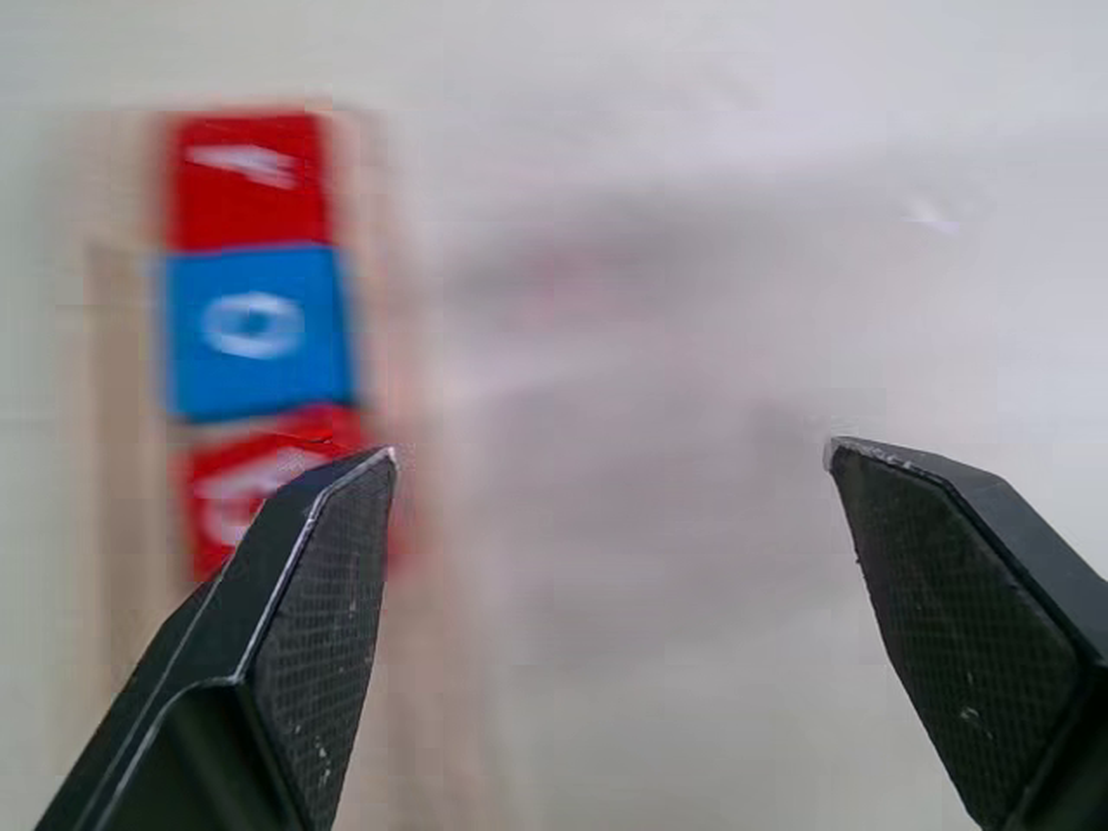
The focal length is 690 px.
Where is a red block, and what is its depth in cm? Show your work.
Location: (248, 173)
Edges: (170, 185), (323, 175)
Apparent size = √((323 − 170)² + (185 − 175)²) = 153 px
True size ≈ 2.9 cm
Distance = focal length × true size / apparent size = 690 × 2.9 / 153 = 13.1 cm
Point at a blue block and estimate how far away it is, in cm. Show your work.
Location: (255, 329)
Edges: (166, 339), (344, 327)
Apparent size = √((344 − 166)² + (339 − 327)²) = 178 px
True size ≈ 3.1 cm
Distance = focal length × true size / apparent size = 690 × 3.1 / 178 = 12.0 cm
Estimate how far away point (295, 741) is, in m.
0.062
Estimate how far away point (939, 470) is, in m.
0.078
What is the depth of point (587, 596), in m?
0.122
